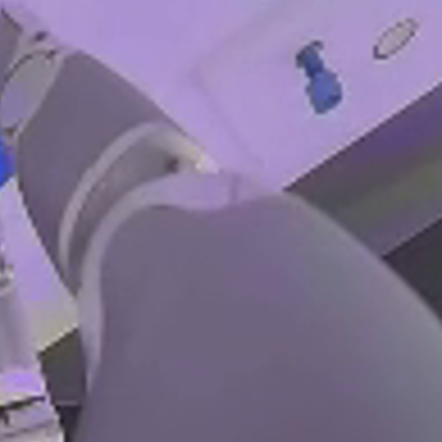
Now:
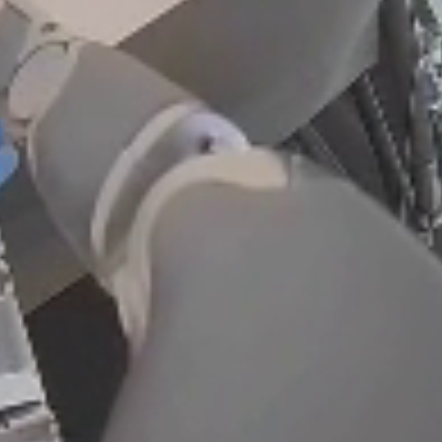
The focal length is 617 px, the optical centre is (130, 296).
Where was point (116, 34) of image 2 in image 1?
out of view
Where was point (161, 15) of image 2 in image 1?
out of view
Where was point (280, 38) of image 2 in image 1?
out of view
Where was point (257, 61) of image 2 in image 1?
out of view
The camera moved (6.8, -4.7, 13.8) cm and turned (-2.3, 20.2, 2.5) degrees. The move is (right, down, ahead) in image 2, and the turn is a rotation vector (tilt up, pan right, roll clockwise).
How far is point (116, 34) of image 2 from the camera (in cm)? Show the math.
Same point in image 1: out of view, so can't triangulate
Depth by eye ~ 22.0 cm
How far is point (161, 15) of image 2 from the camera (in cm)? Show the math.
Same point in image 1: out of view, so can't triangulate
Depth by eye ~ 22.8 cm
